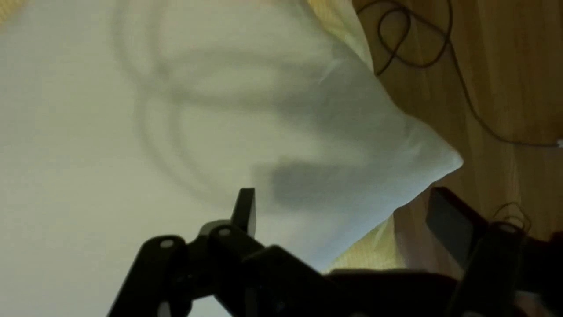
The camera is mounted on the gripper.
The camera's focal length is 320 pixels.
The camera is separated from the floor at <519, 97> by 1290 mm.
From the viewpoint of this photo, the surface at <131, 101> is 295 mm away.
The camera is separated from the pillow at <175, 145> by 310 mm.
In this photo, of the surface at <381, 79> and the surface at <228, 89>, the one closer to the camera is the surface at <228, 89>.
The distance between the lens and the surface at <146, 119> is 301 mm.
